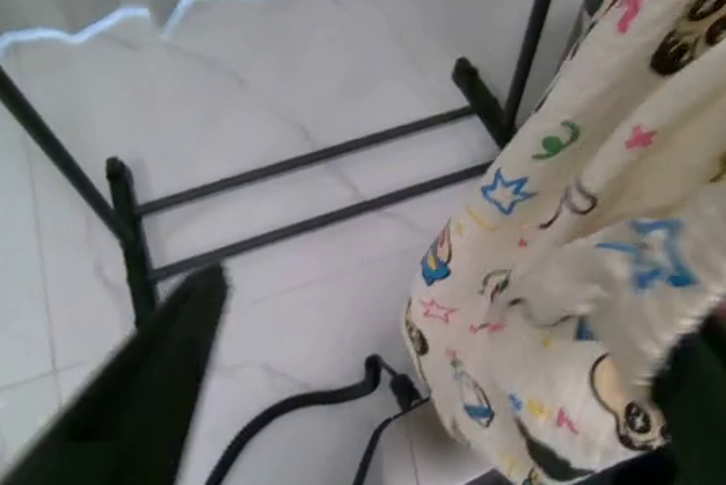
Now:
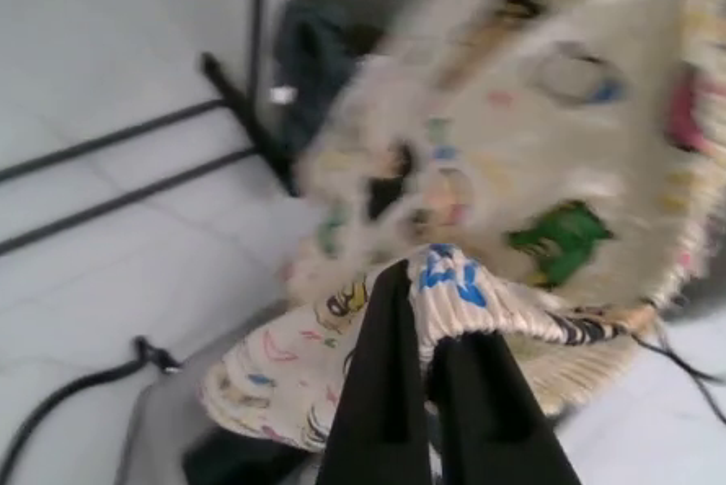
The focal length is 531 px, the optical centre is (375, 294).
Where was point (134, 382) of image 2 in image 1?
[361, 409]
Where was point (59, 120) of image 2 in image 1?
[310, 125]
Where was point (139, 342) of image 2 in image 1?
[371, 362]
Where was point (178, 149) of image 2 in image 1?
[424, 158]
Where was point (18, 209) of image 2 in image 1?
[263, 210]
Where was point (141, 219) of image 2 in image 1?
[379, 229]
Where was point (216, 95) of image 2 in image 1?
[465, 103]
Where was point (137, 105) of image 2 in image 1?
[386, 112]
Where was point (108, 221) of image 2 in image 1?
[346, 228]
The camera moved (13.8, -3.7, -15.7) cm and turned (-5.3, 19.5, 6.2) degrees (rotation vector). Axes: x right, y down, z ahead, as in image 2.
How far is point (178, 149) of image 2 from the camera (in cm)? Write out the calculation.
In image 1: (424, 158)
Lens distortion: small
Corrected for the turn = (424, 158) rotated by (5.3, -19.5, -6.2) degrees = (220, 104)
Parallax in y = 104 - 149 = -45 px
Pixels from centre = 104 - 294 = -190 px
Depth = (focal length * move down - pixels from centre * move ahead) / parallax = (531 * (-3.7) - (-190) * (-15.7)) / (-45) = (-1964.7 - 2983) / (-45) = -4947.7 / (-45) = 109.9 cm
